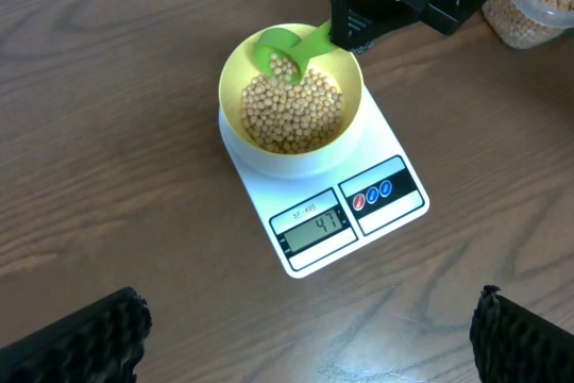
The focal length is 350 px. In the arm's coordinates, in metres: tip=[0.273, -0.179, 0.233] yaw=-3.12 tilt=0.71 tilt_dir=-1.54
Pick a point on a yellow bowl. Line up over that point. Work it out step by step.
Yellow bowl: at (229, 82)
Spot straight below the gripper: (312, 291)
Error right in the image ≈ -0.072 m
Error up in the image ≈ 0.173 m
Image right, in the arm's axes = (cos(yaw), sin(yaw)) = (cos(-3.12), sin(-3.12)) = (-1.000, -0.022)
Image up, in the arm's axes = (-sin(yaw), cos(yaw)) = (0.022, -1.000)
Move = error right × image right + error up × image up = -0.072 × (-1.000, -0.022) + 0.173 × (0.022, -1.000) = (0.076, -0.171) m
New position = tip + move = (0.273, -0.179) + (0.076, -0.171) = (0.349, -0.350) m
Distance to move = √(0.076² + (-0.171)²) = 0.187 m
Lined up before the move (within 0.02 m)? 0.187 ≥ 0.02, so no
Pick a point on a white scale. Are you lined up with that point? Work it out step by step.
White scale: at (380, 148)
Spot straight below the gripper: (312, 291)
Error right in the image ≈ 0.064 m
Error up in the image ≈ 0.135 m
Image right, in the arm's axes = (cos(yaw), sin(yaw)) = (cos(-3.12), sin(-3.12)) = (-1.000, -0.022)
Image up, in the arm's axes = (-sin(yaw), cos(yaw)) = (0.022, -1.000)
Move = error right × image right + error up × image up = 0.064 × (-1.000, -0.022) + 0.135 × (0.022, -1.000) = (-0.061, -0.136) m
New position = tip + move = (0.273, -0.179) + (-0.061, -0.136) = (0.212, -0.315) m
Distance to move = √((-0.061)² + (-0.136)²) = 0.149 m
Lined up (within 0.02 m)? 0.149 ≥ 0.02, so no
